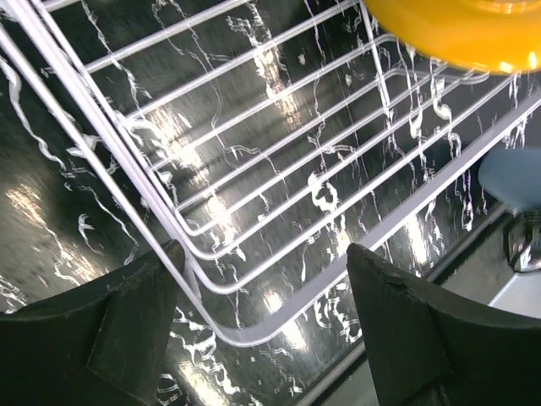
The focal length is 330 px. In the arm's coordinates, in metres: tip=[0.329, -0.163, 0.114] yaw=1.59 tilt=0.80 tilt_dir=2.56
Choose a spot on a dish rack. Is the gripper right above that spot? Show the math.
Dish rack: pixel (35, 14)
Where the gripper would land: (196, 203)
Gap right in the picture: about -0.082 m
Gap up in the picture: about 0.109 m
Picture right, in the arm's axes = (cos(yaw), sin(yaw)) = (cos(1.59), sin(1.59)) = (-0.019, 1.000)
Picture up, in the arm's axes = (-sin(yaw), cos(yaw)) = (-1.000, -0.019)
Move = gap right * picture right + gap up * picture up = -0.082 * (-0.019, 1.000) + 0.109 * (-1.000, -0.019) = (-0.107, -0.084) m
New position = tip + move = (0.329, -0.163) + (-0.107, -0.084) = (0.222, -0.247) m
Length of the move = sqrt((-0.107)^2 + (-0.084)^2) = 0.136 m
Lined up (within 0.02 m)? 0.136 >= 0.02, so no
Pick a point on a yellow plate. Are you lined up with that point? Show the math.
Yellow plate: pixel (487, 35)
Where the gripper would land: (196, 203)
Gap right in the picture: about 0.141 m
Gap up in the picture: about 0.107 m
Picture right, in the arm's axes = (cos(yaw), sin(yaw)) = (cos(1.59), sin(1.59)) = (-0.019, 1.000)
Picture up, in the arm's axes = (-sin(yaw), cos(yaw)) = (-1.000, -0.019)
Move = gap right * picture right + gap up * picture up = 0.141 * (-0.019, 1.000) + 0.107 * (-1.000, -0.019) = (-0.110, 0.139) m
New position = tip + move = (0.329, -0.163) + (-0.110, 0.139) = (0.219, -0.024) m
Length of the move = sqrt((-0.110)^2 + 0.139^2) = 0.177 m
Lined up (within 0.02 m)? 0.177 >= 0.02, so no
